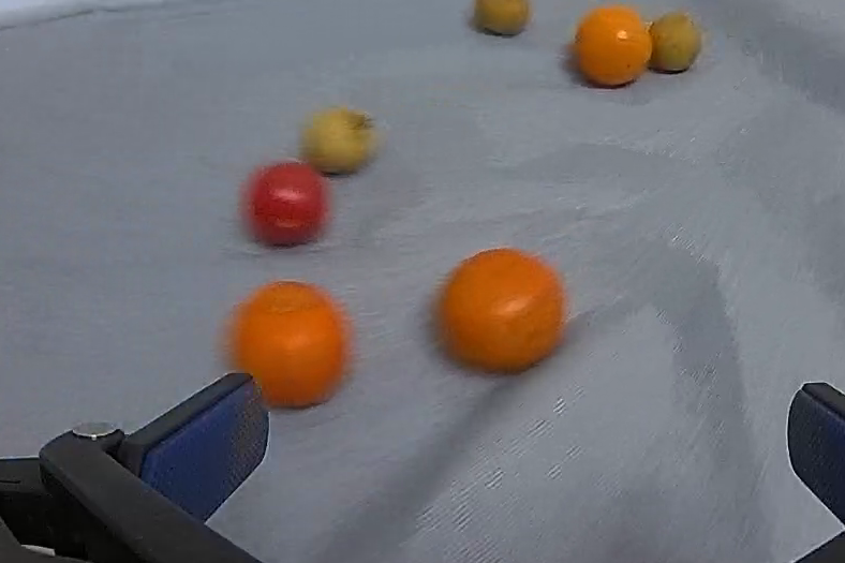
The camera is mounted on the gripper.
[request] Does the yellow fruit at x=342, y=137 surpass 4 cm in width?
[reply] no
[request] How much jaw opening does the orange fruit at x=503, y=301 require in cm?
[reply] Something like 3.8 cm.
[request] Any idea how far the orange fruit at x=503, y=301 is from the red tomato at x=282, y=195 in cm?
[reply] Roughly 9.2 cm in a straight line.
